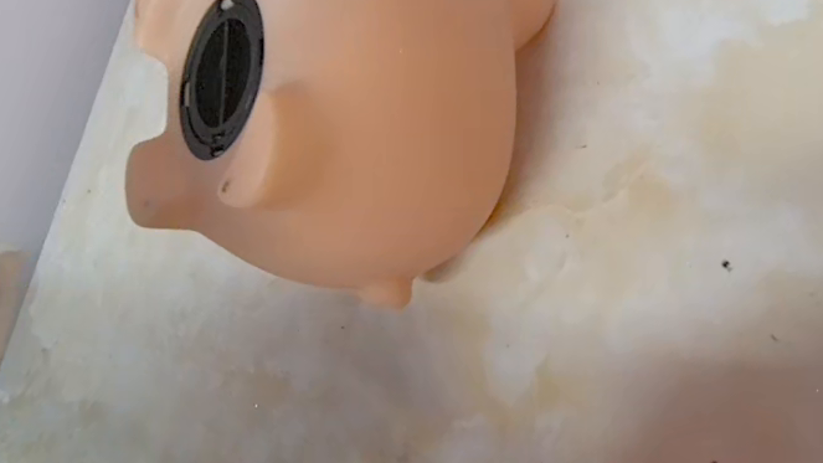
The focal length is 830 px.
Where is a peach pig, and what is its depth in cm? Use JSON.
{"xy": [343, 86], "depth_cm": 20.5}
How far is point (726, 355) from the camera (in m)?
0.200
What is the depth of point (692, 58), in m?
0.235
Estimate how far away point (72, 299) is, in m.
0.534
